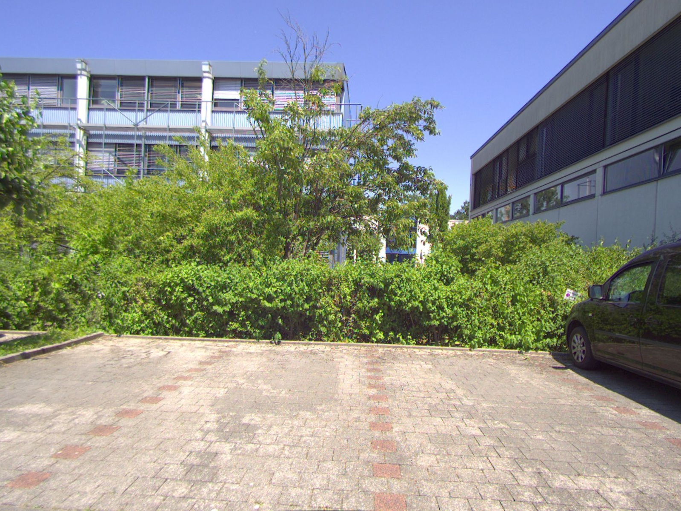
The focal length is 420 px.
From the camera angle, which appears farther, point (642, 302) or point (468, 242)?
point (468, 242)

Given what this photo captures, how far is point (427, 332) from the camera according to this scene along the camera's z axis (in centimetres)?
783

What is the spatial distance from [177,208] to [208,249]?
1.02 m

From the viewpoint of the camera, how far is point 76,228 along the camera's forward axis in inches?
359

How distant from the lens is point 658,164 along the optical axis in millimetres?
11914

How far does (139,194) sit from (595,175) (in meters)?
14.7

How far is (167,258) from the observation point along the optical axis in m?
8.31

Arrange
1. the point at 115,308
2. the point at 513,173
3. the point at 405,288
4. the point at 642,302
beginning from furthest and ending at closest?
the point at 513,173 > the point at 115,308 > the point at 405,288 > the point at 642,302

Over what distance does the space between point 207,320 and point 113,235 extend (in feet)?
11.8

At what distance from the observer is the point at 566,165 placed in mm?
16860

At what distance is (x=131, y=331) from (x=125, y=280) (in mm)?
967

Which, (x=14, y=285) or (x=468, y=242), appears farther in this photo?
(x=468, y=242)

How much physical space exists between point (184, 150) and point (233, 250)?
88.0 inches

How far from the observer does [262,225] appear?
31.2ft

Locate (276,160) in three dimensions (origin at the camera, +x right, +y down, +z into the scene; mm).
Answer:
(-1298, -1857, 8491)

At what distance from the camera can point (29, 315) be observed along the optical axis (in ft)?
26.2

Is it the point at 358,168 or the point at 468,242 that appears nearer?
the point at 358,168

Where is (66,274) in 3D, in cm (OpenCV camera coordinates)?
(-527, 35, 791)

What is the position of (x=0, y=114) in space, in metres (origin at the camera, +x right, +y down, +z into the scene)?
(-4.08, -1.62, 4.94)

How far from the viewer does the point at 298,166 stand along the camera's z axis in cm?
830

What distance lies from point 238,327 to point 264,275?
3.65 ft

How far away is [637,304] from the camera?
16.4ft

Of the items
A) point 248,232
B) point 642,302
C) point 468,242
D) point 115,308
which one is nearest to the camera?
point 642,302
